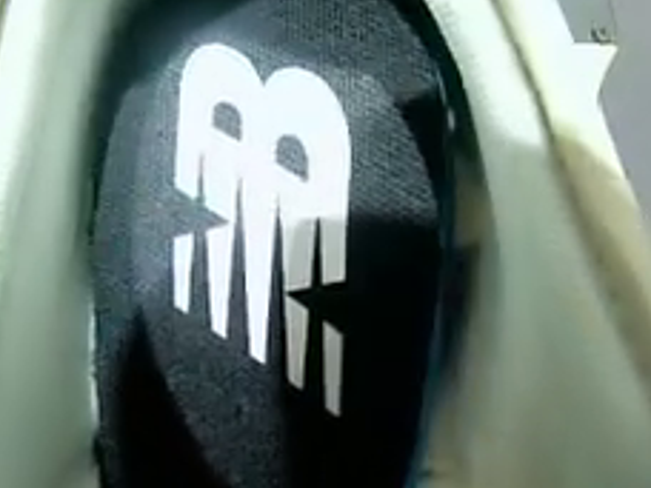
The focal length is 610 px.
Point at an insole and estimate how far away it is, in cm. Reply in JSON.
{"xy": [278, 107], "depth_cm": 9.8}
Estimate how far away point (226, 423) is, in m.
0.102
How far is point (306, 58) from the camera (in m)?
0.097
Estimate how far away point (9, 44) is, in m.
0.060
